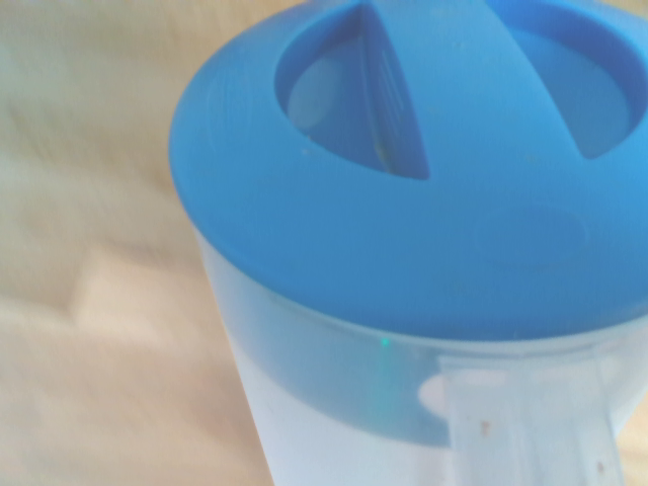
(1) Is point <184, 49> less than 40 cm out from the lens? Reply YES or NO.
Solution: NO
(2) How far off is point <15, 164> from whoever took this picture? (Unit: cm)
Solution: 47.2 cm
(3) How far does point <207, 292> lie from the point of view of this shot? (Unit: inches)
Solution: 16.7 in
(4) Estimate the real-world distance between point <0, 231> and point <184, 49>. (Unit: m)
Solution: 0.202 m
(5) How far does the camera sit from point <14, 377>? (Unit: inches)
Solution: 15.9 in
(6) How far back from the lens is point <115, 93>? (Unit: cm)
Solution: 49.5 cm
